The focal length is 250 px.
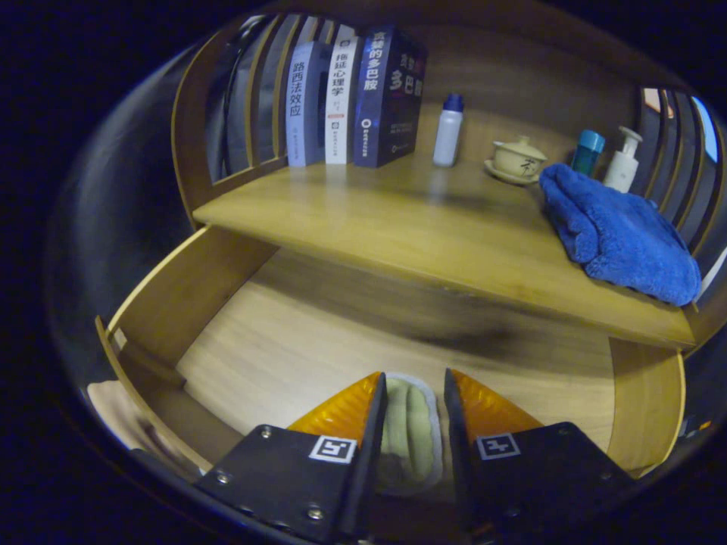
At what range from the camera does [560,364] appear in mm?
180

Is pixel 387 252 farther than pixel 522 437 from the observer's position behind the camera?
Yes

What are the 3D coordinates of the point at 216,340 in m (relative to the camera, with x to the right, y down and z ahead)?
(-0.175, 0.083, 0.238)

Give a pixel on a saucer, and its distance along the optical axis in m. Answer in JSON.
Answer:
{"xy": [511, 178], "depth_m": 0.266}

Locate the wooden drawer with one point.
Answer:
[176,288]

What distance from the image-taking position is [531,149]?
9.14 inches

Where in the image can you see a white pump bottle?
(622, 161)

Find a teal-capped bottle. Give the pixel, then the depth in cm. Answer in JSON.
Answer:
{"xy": [587, 151], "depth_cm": 19.3}

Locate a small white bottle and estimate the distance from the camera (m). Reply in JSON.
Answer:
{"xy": [447, 130], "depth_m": 0.273}

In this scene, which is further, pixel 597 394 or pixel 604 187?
pixel 604 187

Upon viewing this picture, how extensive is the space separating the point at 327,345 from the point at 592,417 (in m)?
0.29

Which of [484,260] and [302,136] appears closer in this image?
[484,260]

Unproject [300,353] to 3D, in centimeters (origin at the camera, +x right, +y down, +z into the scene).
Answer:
(-6.4, 8.6, 22.2)

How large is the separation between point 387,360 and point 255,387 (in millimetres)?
131

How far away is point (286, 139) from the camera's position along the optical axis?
29.5cm

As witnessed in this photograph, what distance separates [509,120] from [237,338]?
1.721 ft

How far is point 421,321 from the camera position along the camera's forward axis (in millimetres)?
240

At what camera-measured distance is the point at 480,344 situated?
0.21 meters

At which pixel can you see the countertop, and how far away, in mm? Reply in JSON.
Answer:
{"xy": [411, 226], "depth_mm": 177}

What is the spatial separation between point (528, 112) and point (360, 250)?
399 millimetres

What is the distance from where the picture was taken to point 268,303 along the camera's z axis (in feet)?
0.90

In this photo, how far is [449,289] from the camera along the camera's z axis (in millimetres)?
131

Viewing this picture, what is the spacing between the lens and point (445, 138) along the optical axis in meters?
0.28
